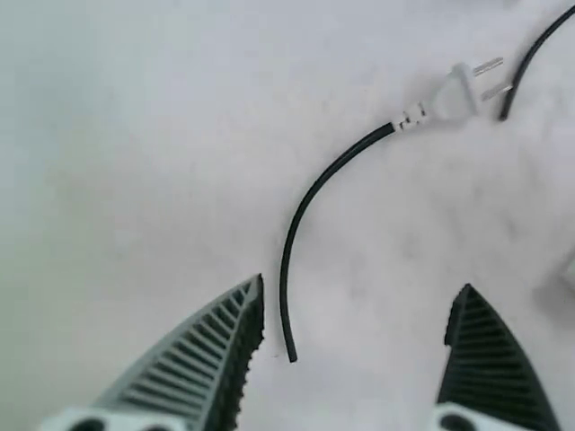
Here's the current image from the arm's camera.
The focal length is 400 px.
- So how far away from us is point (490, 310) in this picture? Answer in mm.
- 106 millimetres
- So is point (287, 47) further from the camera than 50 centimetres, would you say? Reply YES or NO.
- NO
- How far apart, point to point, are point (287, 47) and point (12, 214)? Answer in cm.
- 16.6 centimetres
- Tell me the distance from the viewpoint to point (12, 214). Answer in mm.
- 211 millimetres
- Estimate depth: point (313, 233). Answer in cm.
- 19.4 centimetres
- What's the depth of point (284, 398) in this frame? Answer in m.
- 0.188 metres
